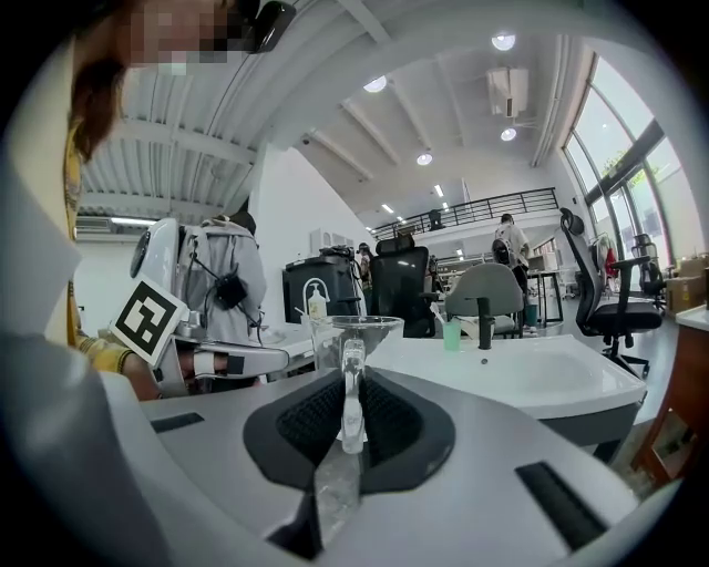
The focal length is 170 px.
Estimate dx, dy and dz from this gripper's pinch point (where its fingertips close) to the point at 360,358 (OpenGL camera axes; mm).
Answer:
(11, 6, 5)

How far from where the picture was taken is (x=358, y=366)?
0.100 metres

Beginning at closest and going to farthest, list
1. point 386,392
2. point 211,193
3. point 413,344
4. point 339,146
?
point 386,392 < point 413,344 < point 211,193 < point 339,146

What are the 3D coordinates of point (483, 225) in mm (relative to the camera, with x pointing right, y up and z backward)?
(3893, 1801, -4191)

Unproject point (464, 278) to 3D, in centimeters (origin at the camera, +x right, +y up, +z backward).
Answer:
(58.1, 3.3, -79.5)

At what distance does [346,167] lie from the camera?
5399mm

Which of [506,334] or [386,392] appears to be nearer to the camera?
[386,392]

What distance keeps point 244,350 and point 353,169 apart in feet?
23.073

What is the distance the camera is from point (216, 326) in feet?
1.965

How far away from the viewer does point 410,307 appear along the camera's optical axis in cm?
121.2

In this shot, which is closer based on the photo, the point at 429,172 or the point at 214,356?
the point at 214,356

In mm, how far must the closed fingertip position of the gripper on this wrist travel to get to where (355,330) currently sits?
24

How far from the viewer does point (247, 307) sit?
0.748 meters

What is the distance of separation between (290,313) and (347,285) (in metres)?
0.569

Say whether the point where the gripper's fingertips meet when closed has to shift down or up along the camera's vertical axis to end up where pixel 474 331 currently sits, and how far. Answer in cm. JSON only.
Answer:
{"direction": "down", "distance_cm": 22.1}

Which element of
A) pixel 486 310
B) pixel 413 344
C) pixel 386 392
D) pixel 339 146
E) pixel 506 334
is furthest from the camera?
pixel 339 146

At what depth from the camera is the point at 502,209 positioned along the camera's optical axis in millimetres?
3825

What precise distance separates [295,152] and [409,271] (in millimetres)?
3230

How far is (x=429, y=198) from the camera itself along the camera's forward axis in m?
5.349

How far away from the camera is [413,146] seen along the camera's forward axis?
4.670 m

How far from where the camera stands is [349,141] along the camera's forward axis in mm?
4451

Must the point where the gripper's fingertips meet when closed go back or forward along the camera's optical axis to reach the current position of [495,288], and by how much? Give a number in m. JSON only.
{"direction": "forward", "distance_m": 0.600}

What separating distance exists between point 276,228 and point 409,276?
1262mm

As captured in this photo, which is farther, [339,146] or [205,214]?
[339,146]

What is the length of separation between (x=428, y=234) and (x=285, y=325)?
5477 mm

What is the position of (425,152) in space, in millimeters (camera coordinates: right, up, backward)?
(2502, 4673, -4740)

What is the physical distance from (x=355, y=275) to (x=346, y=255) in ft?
0.681
